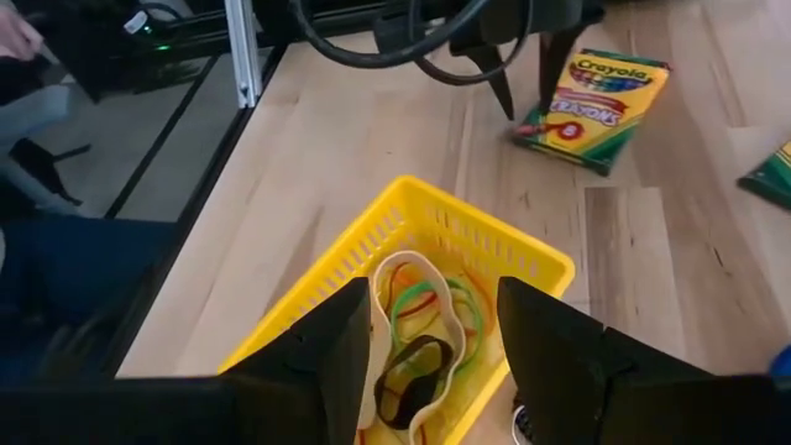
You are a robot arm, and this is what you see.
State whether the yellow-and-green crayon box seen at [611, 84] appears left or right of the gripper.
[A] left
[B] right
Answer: B
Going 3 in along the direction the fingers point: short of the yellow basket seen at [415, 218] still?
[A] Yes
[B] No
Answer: A
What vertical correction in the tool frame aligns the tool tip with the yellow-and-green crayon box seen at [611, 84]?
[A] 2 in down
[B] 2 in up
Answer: B
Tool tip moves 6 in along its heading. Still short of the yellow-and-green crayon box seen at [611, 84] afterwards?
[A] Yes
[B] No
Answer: A
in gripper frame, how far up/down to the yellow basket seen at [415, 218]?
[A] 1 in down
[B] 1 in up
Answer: A
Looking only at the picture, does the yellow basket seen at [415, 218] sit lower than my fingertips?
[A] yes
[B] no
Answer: B
